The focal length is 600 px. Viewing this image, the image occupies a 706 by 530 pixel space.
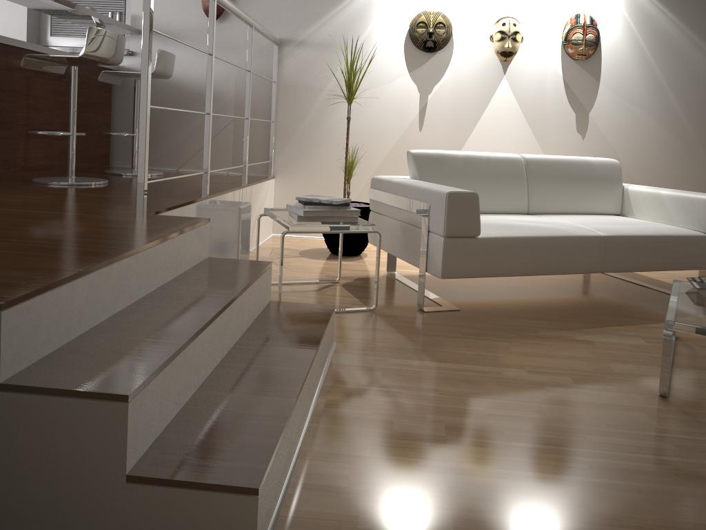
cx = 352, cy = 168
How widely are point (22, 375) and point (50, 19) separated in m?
4.41

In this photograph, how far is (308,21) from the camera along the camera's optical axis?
14.9ft

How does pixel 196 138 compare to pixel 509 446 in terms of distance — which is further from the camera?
pixel 196 138

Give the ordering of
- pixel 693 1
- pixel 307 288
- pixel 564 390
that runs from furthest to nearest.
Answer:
pixel 693 1 > pixel 307 288 > pixel 564 390

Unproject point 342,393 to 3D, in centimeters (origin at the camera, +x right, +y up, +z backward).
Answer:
(-3, -70, -187)

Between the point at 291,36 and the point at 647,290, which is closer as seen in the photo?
the point at 647,290

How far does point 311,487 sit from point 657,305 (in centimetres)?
244

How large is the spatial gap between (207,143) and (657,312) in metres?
2.40

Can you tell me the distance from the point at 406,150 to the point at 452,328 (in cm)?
211

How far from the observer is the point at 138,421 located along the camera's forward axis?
116 centimetres

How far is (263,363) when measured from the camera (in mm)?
1685

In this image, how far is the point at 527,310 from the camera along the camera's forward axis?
2.91 m

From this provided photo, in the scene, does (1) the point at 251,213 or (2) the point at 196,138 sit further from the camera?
(2) the point at 196,138

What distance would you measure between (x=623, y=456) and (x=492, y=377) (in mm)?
535

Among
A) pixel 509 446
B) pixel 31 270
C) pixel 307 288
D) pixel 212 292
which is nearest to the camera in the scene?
pixel 31 270

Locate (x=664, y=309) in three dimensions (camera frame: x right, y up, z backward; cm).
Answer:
(158, -72, -307)

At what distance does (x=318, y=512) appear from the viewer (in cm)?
128

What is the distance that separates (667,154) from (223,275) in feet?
11.8

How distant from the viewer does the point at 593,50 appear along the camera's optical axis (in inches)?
171

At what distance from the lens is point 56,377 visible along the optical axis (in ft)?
3.83

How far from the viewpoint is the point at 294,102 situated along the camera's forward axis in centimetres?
458

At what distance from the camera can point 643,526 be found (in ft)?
4.22

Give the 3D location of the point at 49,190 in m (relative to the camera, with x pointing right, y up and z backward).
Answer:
(-1.47, -0.11, -2.93)
